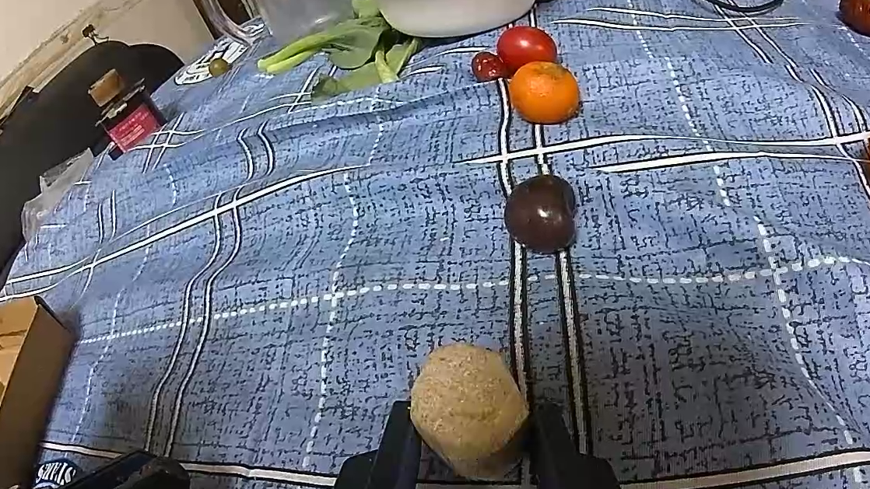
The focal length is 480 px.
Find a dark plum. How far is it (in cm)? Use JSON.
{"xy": [541, 212], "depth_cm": 15.7}
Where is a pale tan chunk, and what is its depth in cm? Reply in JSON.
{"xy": [468, 406], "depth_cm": 10.4}
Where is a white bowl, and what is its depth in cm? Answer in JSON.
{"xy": [455, 5], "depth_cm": 26.5}
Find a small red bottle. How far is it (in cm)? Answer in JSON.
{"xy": [128, 121], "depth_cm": 35.2}
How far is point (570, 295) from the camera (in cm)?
15.2
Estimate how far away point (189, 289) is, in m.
0.209
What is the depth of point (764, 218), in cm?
14.8
